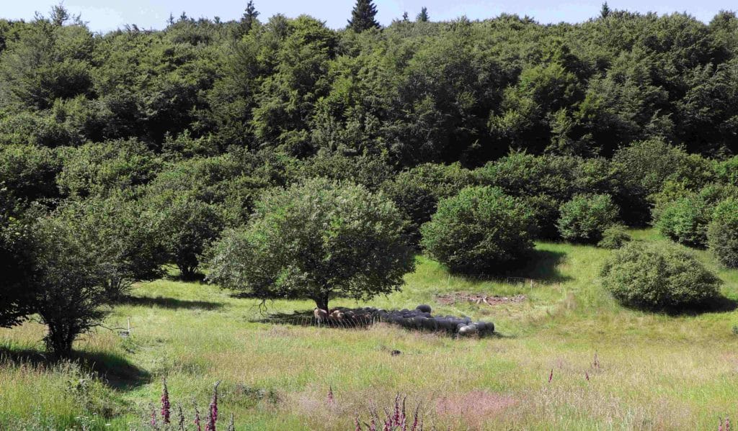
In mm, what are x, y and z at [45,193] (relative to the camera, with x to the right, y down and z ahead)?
(-35671, -2466, 56875)

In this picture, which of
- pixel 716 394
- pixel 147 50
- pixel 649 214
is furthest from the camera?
pixel 147 50

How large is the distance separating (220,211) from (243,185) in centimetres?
1094

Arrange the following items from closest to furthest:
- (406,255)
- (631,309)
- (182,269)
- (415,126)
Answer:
(406,255) → (631,309) → (182,269) → (415,126)

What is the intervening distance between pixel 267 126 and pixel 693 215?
4867 centimetres

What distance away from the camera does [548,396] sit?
8617 millimetres

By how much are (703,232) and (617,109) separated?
86.3 ft

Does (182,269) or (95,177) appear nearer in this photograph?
(182,269)

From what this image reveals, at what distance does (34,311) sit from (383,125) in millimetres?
55411

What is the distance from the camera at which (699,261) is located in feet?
108

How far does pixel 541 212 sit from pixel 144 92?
53848mm

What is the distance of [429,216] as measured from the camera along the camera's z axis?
5212 cm

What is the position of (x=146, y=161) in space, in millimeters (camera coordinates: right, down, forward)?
(-26235, -6378, 60812)

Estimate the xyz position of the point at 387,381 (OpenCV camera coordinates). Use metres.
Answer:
(0.37, 3.34, 10.34)

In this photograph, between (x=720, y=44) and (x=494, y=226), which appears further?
(x=720, y=44)

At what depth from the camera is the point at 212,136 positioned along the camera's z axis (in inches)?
2650

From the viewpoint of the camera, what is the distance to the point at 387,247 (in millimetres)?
25719

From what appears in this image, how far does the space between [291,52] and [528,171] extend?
37886mm

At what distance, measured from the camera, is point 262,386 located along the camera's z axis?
33.4 feet

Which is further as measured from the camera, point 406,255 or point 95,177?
point 95,177

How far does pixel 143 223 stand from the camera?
30.6 meters

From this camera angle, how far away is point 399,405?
5.71 metres

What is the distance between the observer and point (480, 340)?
2192 centimetres
